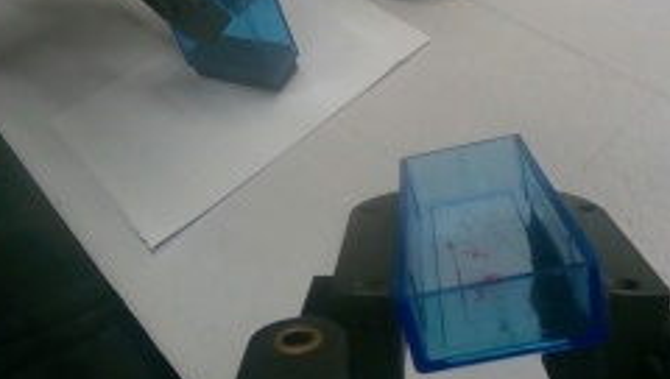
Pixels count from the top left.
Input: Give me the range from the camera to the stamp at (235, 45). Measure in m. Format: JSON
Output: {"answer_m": 0.267}
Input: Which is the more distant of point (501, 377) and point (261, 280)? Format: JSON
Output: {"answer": "point (261, 280)"}
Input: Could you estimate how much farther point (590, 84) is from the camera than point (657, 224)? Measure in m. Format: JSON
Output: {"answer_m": 0.043}
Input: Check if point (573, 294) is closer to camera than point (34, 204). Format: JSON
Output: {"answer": true}
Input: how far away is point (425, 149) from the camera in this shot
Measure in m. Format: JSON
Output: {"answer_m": 0.239}
